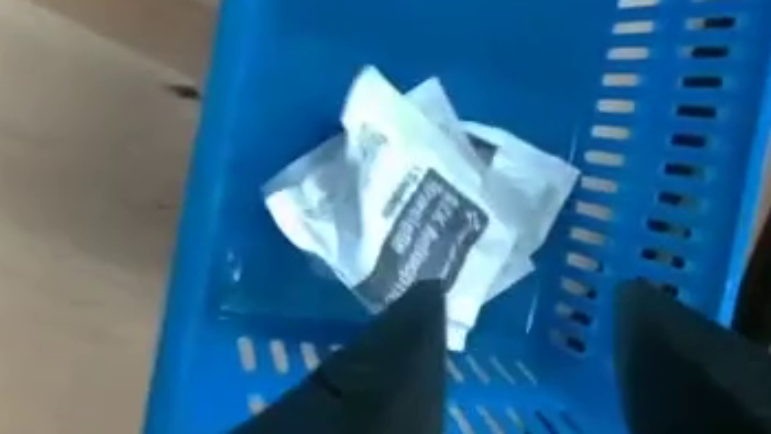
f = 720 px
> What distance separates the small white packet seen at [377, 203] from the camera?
roughly 15.8 centimeters
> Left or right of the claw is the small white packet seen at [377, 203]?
left
